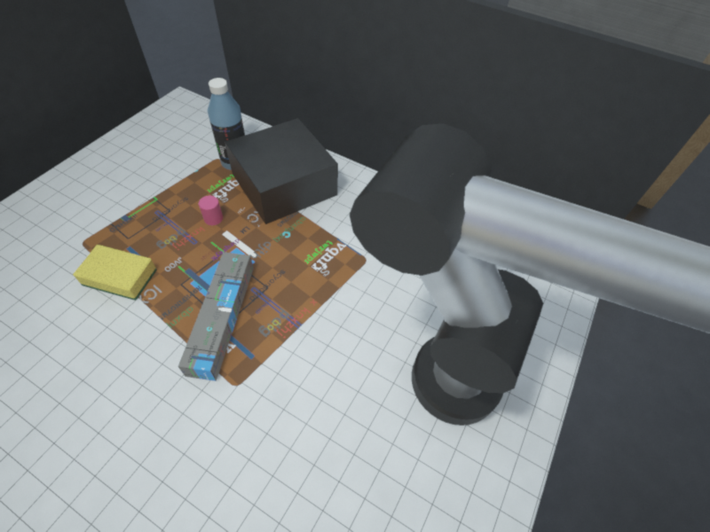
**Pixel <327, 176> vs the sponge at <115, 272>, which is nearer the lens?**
The sponge at <115, 272>, I think.

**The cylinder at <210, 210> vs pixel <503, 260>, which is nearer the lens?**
Pixel <503, 260>, I think.

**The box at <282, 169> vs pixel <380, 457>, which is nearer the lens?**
Pixel <380, 457>, I think.

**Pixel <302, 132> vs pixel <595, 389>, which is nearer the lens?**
Pixel <302, 132>, I think.

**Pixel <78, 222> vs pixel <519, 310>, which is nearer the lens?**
Pixel <519, 310>, I think.

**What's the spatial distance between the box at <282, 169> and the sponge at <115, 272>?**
Roughly 317 millimetres.

